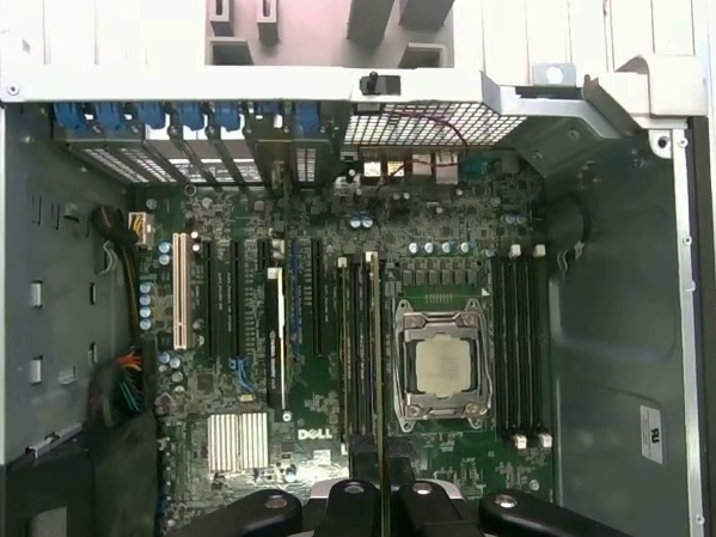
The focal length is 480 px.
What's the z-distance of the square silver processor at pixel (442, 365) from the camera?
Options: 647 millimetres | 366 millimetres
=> 366 millimetres
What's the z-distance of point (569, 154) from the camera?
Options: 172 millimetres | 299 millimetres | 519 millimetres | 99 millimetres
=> 299 millimetres
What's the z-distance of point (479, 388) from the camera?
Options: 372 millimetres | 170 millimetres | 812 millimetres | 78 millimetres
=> 372 millimetres
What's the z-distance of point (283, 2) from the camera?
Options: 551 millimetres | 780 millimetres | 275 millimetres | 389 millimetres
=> 389 millimetres
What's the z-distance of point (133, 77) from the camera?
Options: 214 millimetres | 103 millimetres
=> 214 millimetres
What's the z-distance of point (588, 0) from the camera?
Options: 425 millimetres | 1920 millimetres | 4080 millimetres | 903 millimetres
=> 425 millimetres
